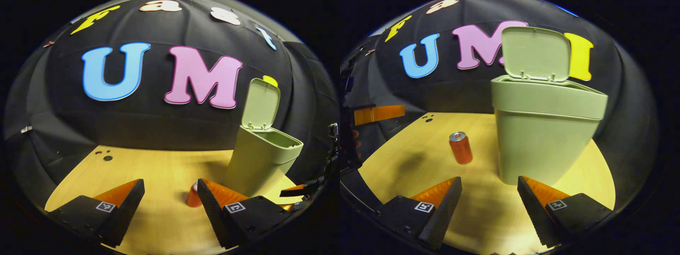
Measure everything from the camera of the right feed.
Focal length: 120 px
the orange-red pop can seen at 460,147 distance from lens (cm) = 31.4
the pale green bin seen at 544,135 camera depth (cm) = 17.7
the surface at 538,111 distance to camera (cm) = 15.4
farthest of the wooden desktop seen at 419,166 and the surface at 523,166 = wooden desktop seen at 419,166
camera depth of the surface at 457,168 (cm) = 33.2
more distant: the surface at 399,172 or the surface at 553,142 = surface at 399,172
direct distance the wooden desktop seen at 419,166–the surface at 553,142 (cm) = 45.1
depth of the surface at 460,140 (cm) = 30.5
